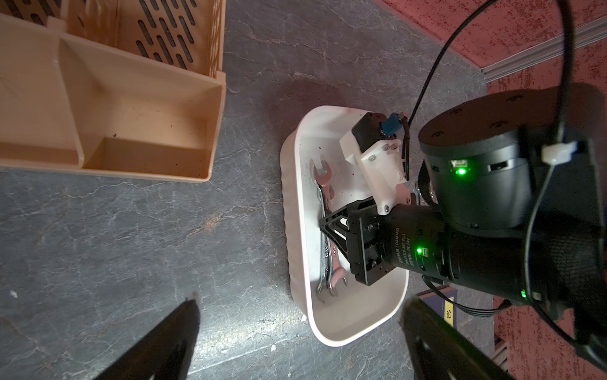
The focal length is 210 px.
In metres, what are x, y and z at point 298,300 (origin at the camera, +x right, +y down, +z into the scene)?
(-0.002, 0.120, 0.245)

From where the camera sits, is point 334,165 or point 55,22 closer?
point 55,22

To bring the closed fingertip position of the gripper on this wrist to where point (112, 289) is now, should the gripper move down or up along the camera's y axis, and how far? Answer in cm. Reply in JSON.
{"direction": "down", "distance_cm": 3.3}

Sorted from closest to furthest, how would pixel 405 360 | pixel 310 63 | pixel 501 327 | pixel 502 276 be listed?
pixel 502 276, pixel 310 63, pixel 405 360, pixel 501 327

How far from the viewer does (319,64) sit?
0.313m

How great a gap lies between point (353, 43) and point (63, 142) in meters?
0.376

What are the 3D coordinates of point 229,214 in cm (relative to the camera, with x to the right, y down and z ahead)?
(-8.1, 2.7, 24.1)

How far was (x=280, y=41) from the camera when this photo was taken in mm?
282

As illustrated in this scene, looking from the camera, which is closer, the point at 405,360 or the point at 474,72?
the point at 405,360

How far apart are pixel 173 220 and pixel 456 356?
0.757 ft

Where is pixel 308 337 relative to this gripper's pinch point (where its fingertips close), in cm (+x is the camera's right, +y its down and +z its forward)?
(1.0, 13.6, 19.0)

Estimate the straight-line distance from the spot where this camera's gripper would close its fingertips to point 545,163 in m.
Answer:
0.127

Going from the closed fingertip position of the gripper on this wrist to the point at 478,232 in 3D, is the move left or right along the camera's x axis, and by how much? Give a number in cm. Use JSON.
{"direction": "right", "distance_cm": 10.7}

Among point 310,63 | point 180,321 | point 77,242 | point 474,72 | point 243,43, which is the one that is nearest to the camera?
point 180,321

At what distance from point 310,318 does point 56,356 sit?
0.209 m

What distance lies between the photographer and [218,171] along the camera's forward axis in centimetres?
23.7

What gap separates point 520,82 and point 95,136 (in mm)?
915

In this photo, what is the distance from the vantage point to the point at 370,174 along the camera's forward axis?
209 mm

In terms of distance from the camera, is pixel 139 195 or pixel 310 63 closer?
pixel 139 195

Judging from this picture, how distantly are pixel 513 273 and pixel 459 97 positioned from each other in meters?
0.545

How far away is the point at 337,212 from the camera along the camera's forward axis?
251 mm

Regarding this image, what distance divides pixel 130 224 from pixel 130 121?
0.088m

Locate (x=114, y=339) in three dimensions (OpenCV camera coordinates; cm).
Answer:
(-16.4, 12.4, 18.7)

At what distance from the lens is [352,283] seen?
317 mm

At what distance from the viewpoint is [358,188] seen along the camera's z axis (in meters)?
0.340

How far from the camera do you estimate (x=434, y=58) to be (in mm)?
471

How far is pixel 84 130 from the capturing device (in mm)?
144
